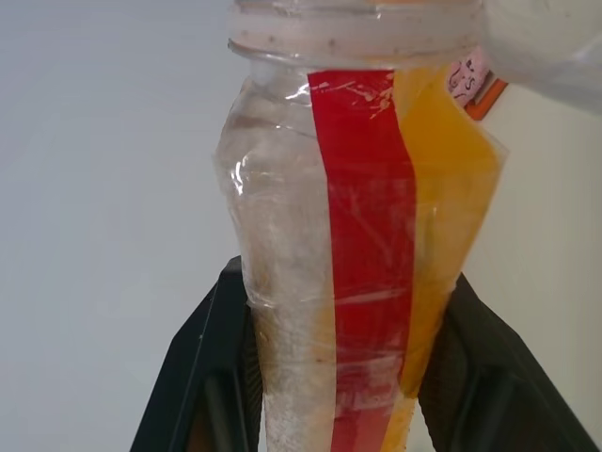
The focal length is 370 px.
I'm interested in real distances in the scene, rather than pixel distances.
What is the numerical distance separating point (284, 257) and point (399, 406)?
0.130 feet

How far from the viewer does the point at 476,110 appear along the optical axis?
0.405 metres

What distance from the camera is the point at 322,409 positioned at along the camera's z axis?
73 mm

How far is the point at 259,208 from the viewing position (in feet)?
0.195

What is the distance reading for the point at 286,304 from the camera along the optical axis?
0.064m

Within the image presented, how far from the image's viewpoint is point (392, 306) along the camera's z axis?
0.202 feet

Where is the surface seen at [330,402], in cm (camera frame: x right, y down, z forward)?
(0.5, 3.4, 7.2)

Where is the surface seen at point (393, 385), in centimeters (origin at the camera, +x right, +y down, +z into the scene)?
(1.7, 3.0, 7.0)

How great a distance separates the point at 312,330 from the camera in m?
0.064

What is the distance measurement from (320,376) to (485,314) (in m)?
0.032

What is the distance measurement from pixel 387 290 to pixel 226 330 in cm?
2.8

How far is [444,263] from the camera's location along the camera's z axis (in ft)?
0.201

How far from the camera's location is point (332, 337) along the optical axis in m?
0.064

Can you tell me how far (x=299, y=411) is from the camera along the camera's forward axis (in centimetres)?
7.5

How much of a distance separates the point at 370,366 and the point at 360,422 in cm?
1.6

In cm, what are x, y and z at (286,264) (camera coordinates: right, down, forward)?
(-0.3, 0.6, 6.1)
